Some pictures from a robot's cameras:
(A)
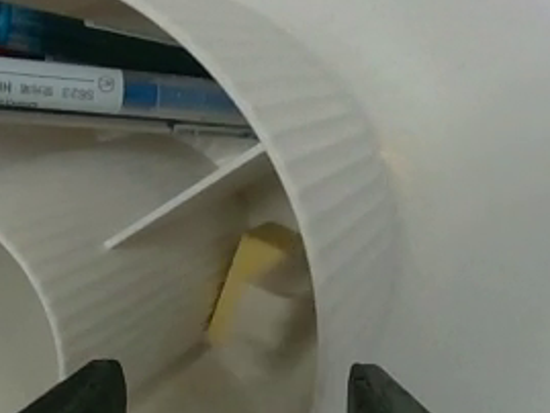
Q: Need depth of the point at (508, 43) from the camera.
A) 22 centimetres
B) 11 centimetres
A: A)
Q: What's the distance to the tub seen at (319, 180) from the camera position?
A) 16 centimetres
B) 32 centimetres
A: A)
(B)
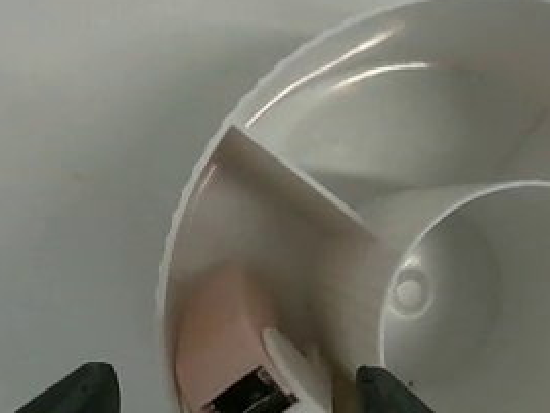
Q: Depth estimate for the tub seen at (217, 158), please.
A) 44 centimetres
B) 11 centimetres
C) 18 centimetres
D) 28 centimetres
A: C)
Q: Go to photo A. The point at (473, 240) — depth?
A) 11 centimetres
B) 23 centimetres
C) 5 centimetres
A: B)
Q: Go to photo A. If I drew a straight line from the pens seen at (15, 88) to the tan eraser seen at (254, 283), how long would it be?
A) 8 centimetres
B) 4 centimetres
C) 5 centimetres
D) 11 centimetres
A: A)
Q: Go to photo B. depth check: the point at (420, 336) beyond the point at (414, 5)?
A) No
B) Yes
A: B)
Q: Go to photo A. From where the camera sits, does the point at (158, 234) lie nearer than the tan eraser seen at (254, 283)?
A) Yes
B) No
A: A)
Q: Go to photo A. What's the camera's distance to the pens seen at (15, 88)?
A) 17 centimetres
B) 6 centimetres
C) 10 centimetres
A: A)
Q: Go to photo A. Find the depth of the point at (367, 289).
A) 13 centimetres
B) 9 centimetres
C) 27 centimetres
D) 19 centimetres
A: D)
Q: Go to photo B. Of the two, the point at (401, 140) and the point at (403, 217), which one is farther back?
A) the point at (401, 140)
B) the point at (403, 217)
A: A)
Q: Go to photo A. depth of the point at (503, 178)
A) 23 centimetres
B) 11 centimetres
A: A)
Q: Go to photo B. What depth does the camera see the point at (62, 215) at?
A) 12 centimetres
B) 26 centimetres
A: B)
